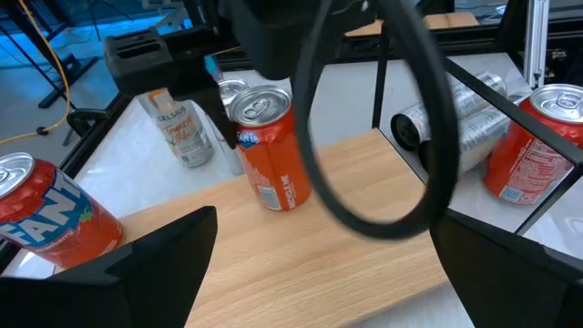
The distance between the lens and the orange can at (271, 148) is 24.3 centimetres.
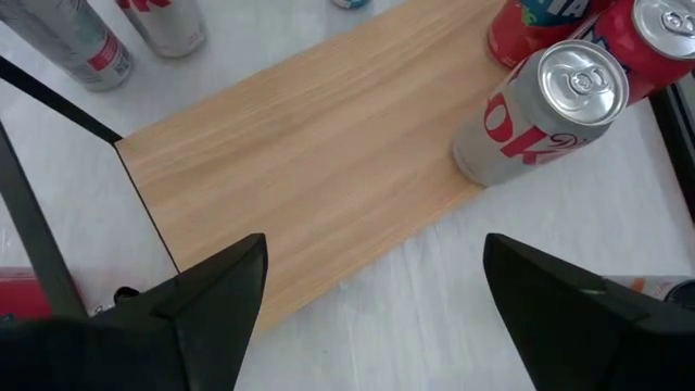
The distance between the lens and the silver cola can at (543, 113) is 20.1 centimetres.
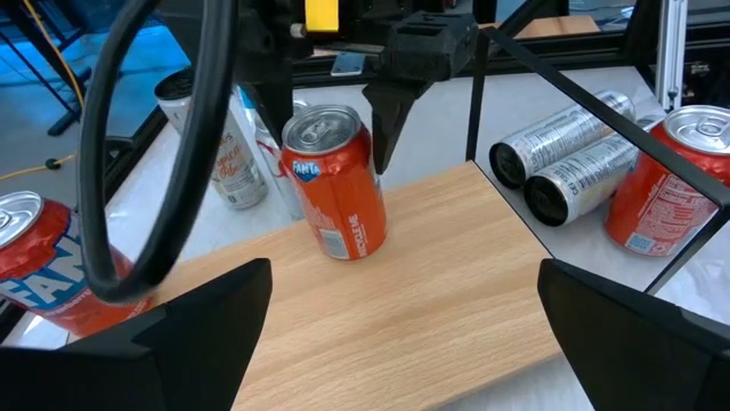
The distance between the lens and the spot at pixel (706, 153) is 24.5 centimetres.
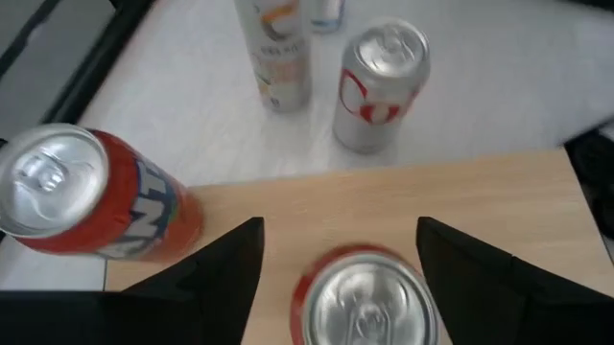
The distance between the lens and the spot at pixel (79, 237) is 14.3 centimetres.
